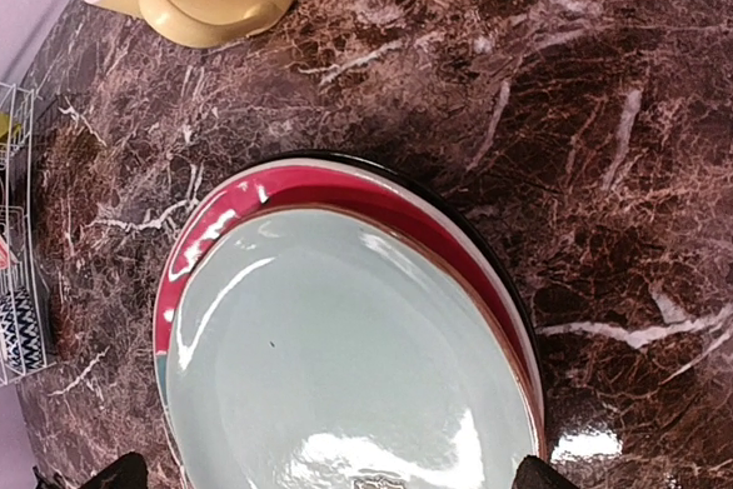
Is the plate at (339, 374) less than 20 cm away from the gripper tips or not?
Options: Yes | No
Yes
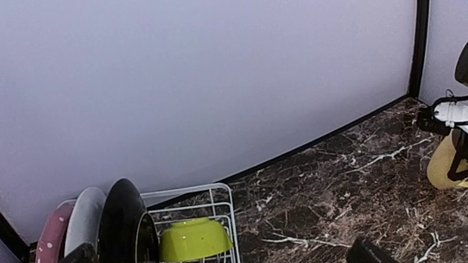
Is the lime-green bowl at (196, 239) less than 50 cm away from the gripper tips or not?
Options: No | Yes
Yes
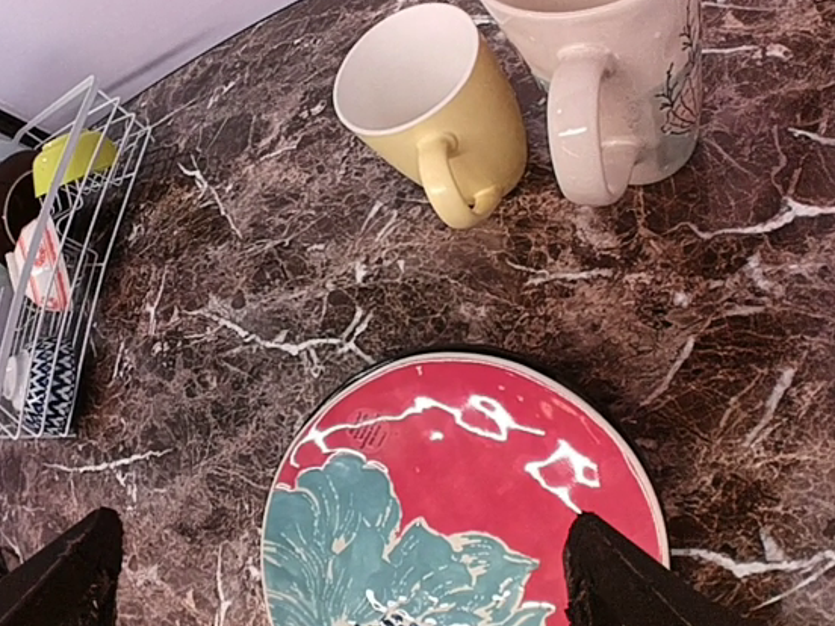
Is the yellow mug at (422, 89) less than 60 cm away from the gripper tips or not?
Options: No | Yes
Yes
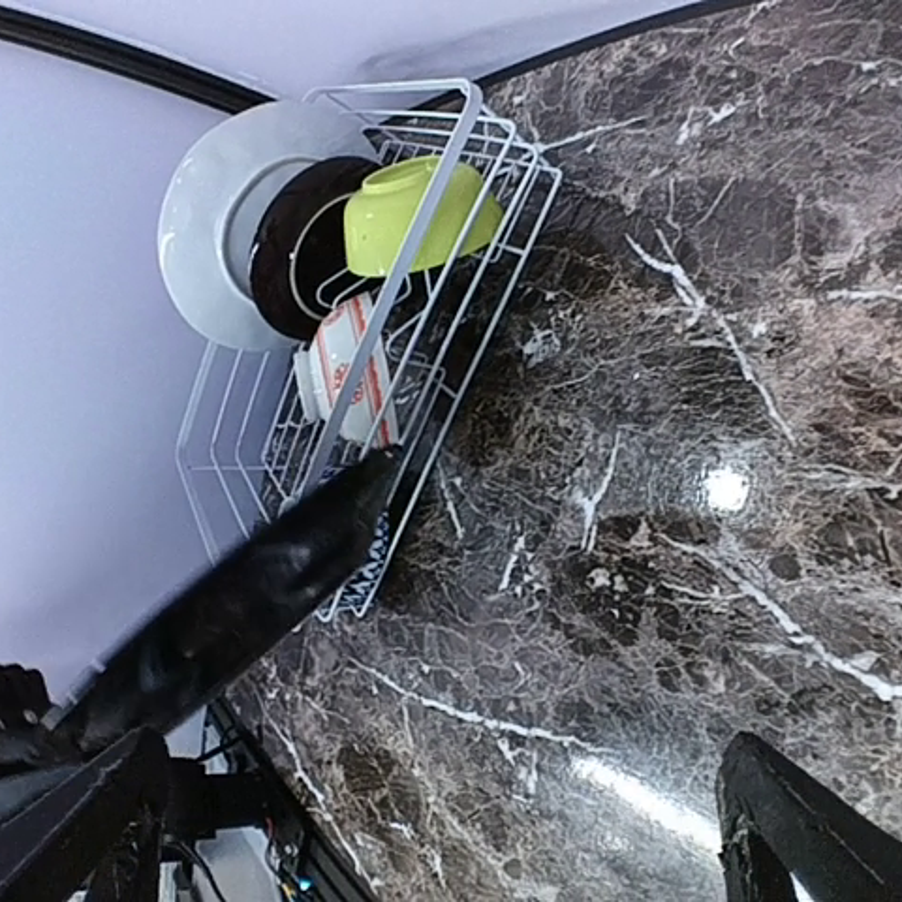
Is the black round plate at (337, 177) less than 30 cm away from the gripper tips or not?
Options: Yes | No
No
